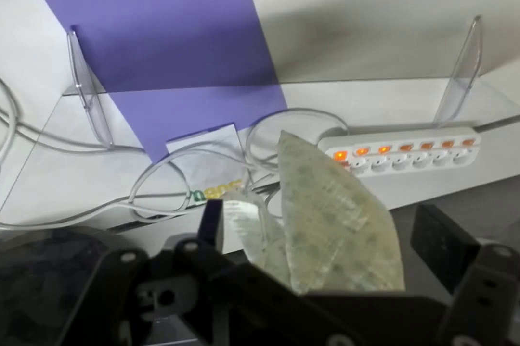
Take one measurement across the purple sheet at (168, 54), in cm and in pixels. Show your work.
Real span: about 25.7 cm
Opposite edges: (99, 80), (259, 22)
Span in pixels = sqrt((259 - 99)^2 + (80 - 22)^2) = 170 px
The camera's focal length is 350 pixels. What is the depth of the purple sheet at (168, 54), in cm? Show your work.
Depth = focal length * real span / span in pixels = 350 * 25.7 / 170 = 52.9 cm
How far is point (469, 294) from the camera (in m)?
0.09
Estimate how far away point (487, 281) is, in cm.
9.3
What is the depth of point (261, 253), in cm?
33.4
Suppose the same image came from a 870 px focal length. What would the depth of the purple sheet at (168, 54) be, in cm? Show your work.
Depth = focal length * real span / span in pixels = 870 * 25.7 / 170 = 131.5 cm
